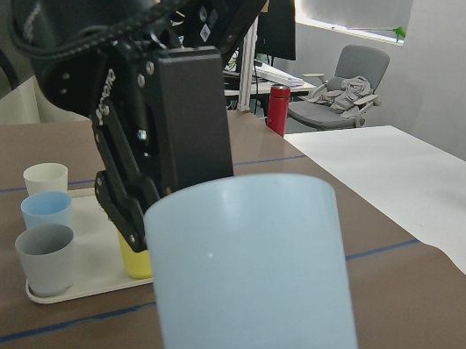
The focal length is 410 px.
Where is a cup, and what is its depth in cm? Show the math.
Location: (46, 245)
Edges: (44, 225), (44, 296)
Apparent size = 296 − 225 = 71 px
True size ≈ 10.0 cm
Distance = focal length × true size ÷ apparent size = 410 × 10.0 ÷ 71 = 57.7 cm
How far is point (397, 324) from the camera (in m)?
0.587
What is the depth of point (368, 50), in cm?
289.5
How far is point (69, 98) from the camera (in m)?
0.221
